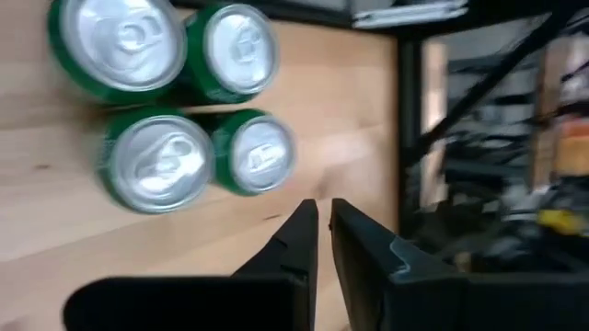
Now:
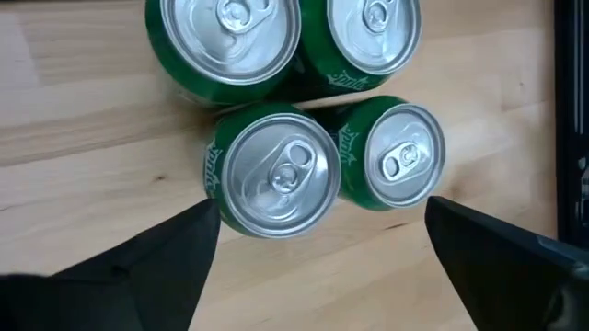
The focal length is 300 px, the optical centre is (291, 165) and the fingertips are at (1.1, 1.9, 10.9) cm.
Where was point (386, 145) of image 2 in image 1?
[251, 145]
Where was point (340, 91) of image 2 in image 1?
[217, 102]
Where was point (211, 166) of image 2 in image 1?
[104, 153]
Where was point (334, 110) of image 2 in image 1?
[210, 117]
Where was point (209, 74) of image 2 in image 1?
[105, 79]
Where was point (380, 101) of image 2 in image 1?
[247, 112]
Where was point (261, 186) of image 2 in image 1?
[148, 170]
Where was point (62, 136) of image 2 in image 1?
out of view
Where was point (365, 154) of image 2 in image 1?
[234, 150]
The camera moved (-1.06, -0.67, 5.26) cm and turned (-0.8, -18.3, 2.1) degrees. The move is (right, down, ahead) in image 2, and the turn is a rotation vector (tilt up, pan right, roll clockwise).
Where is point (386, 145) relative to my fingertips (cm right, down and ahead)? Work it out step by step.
In image 1: (251, 145)
Lens distortion: small
Corrected for the turn = (251, 145) rotated by (0.8, 18.3, -2.1) degrees = (347, 140)
Disparity in x = 347 - 386 = -39 px
Pixels from centre = 347 - 291 = 56 px
Depth = (focal length · move right - pixels from centre · move ahead) / disparity = (300 · (-1.06) - 56 · 5.26) / (-39) = (-318 - 294.56) / (-39) = -612.56 / (-39) = 15.7 cm
Right of the camera = (x - centre x) · depth / focal length = (386 - 291) · 15.7 / 300 = 5.0 cm
Down from the camera = (y - centre y) · depth / focal length = (145 - 165) · 15.7 / 300 = -1.0 cm
From the fingertips = (right, down, depth) - fingertips = (5.0, -1.0, 15.7) - (1.1, 1.9, 10.9) = (3.9, -2.9, 4.8) cm
Between the fingers? no
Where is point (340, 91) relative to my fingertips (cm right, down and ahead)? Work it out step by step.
In image 1: (217, 102)
Lens distortion: small
Corrected for the turn = (217, 102) rotated by (0.8, 18.3, -2.1) degrees = (312, 100)
Disparity in x = 312 - 340 = -28 px
Pixels from centre = 312 - 291 = 21 px
Depth = (focal length · move right - pixels from centre · move ahead) / disparity = (300 · (-1.06) - 21 · 5.26) / (-28) = (-318 - 110.46) / (-28) = -428.46 / (-28) = 15.3 cm
Right of the camera = (x - centre x) · depth / focal length = (340 - 291) · 15.3 / 300 = 2.5 cm
Down from the camera = (y - centre y) · depth / focal length = (91 - 165) · 15.3 / 300 = -3.8 cm
From the fingertips = (right, down, depth) - fingertips = (2.5, -3.8, 15.3) - (1.1, 1.9, 10.9) = (1.4, -5.7, 4.4) cm
Between the fingers? no
